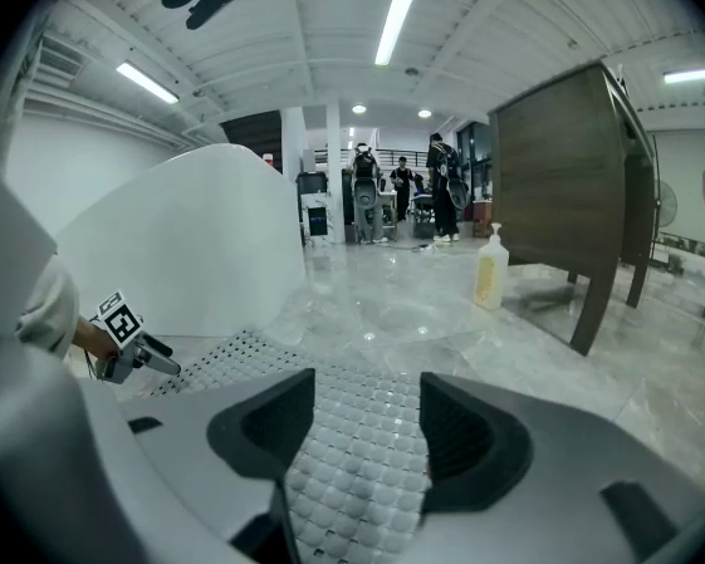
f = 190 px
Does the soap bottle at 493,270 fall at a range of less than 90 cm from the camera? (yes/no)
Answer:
Yes
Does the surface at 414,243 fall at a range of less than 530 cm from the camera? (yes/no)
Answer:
Yes
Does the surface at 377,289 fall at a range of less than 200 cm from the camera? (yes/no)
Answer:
Yes
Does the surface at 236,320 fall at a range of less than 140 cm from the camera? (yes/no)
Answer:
Yes
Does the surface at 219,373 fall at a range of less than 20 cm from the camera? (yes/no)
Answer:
No
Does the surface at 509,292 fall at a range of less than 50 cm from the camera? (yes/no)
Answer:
No
